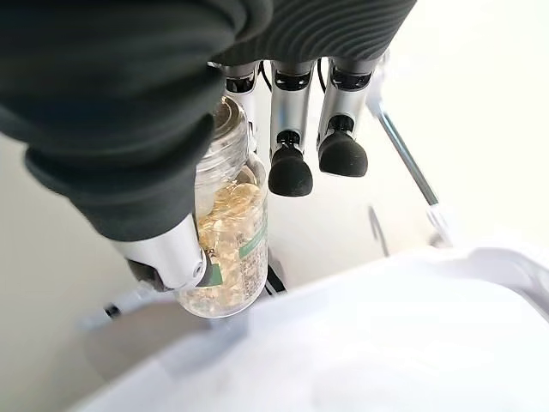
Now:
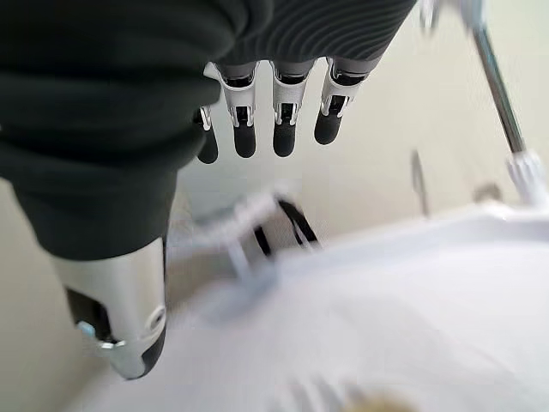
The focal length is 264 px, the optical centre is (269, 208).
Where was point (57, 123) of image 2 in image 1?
on the gripper
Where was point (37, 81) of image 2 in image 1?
on the gripper
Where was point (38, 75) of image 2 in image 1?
on the gripper
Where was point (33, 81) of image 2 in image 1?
on the gripper
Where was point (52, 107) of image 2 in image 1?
on the gripper
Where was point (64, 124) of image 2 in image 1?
on the gripper
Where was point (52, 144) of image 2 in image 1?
on the gripper
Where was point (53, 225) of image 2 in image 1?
on the gripper
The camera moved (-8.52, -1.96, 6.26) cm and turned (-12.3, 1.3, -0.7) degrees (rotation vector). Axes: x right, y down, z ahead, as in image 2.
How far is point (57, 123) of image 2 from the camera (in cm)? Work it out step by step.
Same point in image 1: it moves with the camera, so can't triangulate
Estimated depth ≈ 4.3 cm
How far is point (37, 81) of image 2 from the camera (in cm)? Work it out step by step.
Same point in image 1: it moves with the camera, so can't triangulate
Estimated depth ≈ 4.0 cm
